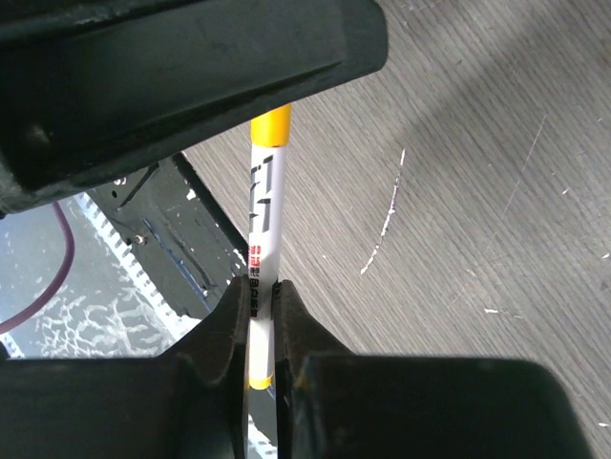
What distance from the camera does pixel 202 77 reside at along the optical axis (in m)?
0.076

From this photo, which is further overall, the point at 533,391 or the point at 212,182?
the point at 212,182

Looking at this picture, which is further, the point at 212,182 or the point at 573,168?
the point at 212,182

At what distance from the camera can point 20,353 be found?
1.801 ft

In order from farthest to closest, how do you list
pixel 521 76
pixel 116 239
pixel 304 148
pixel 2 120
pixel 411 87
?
pixel 116 239 → pixel 304 148 → pixel 411 87 → pixel 521 76 → pixel 2 120

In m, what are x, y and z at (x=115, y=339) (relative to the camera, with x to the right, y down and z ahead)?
(-0.200, 0.116, 0.416)

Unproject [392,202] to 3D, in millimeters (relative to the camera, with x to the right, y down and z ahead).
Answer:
(47, -15, 231)

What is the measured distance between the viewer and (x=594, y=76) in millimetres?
175

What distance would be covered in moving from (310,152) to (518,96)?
0.348 ft

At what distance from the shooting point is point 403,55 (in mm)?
203

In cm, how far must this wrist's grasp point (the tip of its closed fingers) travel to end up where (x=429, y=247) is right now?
11.8

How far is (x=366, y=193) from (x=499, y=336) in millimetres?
106

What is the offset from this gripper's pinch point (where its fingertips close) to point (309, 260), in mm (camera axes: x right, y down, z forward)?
(18, 0, 123)

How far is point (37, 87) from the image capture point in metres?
0.063

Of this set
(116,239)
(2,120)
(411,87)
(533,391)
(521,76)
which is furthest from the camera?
(116,239)

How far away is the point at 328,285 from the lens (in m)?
0.272

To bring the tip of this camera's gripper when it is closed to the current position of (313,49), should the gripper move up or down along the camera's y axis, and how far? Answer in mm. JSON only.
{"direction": "up", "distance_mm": 56}

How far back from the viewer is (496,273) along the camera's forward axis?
22.0 cm

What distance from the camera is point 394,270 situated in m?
0.246

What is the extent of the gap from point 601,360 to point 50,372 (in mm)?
252

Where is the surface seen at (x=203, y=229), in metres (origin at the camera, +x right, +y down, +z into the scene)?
(-0.077, 0.000, 0.304)

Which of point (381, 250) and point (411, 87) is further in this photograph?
point (381, 250)

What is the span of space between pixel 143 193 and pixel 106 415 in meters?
0.313

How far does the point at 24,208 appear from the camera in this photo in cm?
6.0

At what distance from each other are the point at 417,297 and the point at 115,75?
21.3cm

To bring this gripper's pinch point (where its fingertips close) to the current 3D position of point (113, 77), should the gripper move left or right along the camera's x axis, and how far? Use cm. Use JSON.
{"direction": "left", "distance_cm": 1.7}
